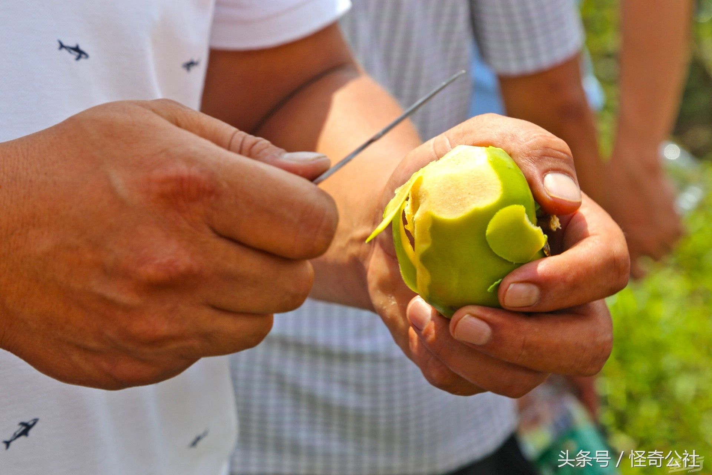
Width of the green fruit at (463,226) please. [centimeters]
Approximately 6.4cm.
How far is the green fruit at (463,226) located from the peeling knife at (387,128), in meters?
Approximately 0.069m.
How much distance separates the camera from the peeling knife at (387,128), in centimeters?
Approximately 42.6cm.
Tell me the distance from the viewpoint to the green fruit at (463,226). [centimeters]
Approximately 37.9cm.
